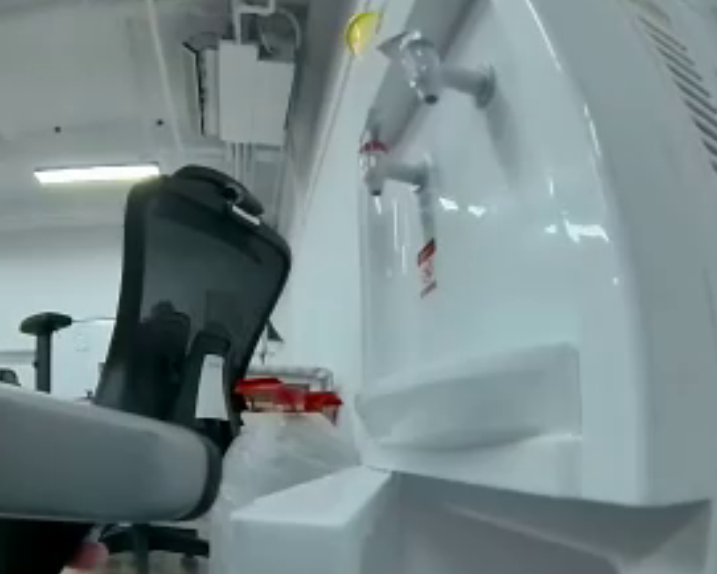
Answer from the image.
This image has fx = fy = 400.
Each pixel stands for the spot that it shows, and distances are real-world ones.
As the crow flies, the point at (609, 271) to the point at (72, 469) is 17.0 centimeters.
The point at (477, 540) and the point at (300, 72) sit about 339.7 centimeters from each other.
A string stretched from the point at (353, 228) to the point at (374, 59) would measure 138.3 centimeters.
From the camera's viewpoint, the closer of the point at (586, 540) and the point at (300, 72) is the point at (586, 540).
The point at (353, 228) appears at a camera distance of 179.0 centimeters.
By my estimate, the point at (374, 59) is 40.8 centimeters from the camera.
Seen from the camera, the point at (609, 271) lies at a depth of 13.2 centimeters.
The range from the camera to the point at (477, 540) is 23.5 centimeters.
